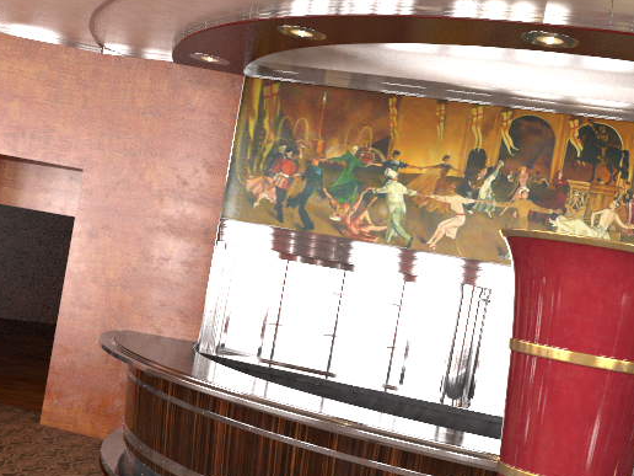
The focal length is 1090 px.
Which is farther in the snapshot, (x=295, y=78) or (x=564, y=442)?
(x=295, y=78)

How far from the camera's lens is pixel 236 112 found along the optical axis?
10142mm

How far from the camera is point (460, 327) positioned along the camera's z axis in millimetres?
9348

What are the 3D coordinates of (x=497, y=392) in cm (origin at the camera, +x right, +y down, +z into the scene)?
(156, 134, 939)

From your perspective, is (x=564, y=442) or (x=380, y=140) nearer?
(x=564, y=442)

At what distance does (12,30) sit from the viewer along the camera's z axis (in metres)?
10.3

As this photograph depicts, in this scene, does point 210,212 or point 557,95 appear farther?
point 210,212

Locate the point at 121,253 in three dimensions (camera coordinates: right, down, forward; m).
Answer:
(-1.82, 0.15, 10.16)

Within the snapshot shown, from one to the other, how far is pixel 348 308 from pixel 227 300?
120 centimetres

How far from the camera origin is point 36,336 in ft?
61.1

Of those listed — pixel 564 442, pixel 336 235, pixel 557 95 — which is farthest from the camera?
pixel 336 235

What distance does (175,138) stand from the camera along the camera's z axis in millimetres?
10125

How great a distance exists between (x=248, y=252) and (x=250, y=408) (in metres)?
3.34

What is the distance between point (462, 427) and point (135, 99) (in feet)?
14.0

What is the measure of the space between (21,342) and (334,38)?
11.0 m

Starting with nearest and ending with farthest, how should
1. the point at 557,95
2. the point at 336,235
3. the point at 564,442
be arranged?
the point at 564,442 → the point at 557,95 → the point at 336,235

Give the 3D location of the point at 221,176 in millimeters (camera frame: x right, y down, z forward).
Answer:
(-880, -564, 10118)

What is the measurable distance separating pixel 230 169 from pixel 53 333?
1049 cm

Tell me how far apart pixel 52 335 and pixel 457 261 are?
11.7 meters

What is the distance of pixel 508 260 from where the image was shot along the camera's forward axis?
926 cm

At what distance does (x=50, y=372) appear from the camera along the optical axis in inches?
405

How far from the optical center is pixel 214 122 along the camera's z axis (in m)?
10.1

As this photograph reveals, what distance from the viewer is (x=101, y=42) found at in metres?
10.1
